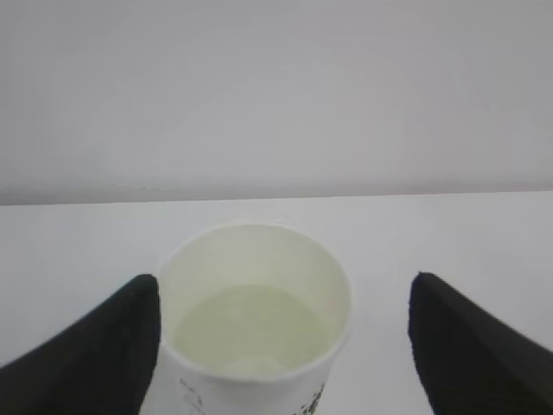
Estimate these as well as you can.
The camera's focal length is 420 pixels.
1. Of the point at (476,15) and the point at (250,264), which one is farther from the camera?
point at (476,15)
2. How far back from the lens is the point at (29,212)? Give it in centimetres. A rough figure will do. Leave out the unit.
40
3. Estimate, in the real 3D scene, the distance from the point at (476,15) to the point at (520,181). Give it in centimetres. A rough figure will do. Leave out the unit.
22
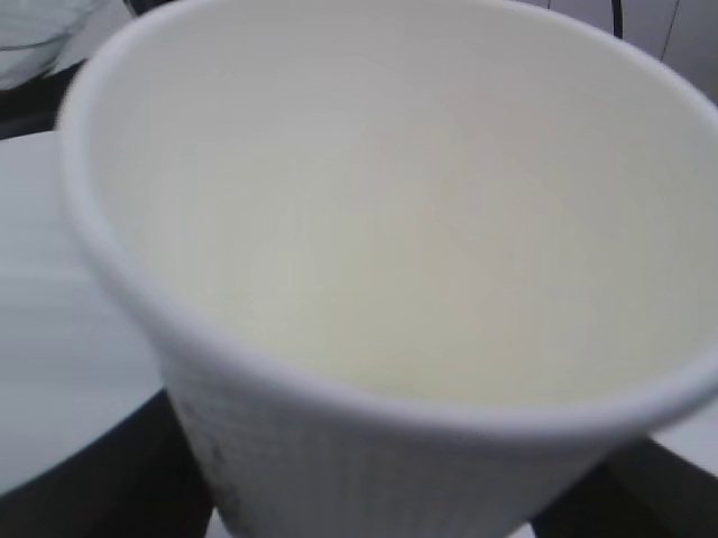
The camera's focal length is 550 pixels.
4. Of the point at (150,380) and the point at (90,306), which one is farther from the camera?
point at (90,306)
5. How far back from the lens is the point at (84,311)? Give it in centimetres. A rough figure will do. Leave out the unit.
30
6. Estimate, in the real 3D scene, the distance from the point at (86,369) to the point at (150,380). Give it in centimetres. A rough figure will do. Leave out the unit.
3
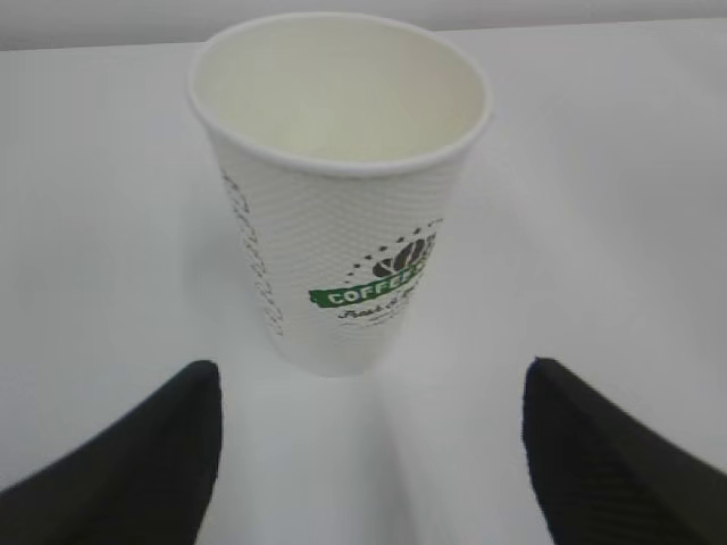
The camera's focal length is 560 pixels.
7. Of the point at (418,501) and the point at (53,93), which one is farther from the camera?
point at (53,93)
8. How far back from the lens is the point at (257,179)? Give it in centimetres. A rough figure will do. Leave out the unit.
15
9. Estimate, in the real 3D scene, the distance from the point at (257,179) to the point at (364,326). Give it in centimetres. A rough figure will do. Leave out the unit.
8
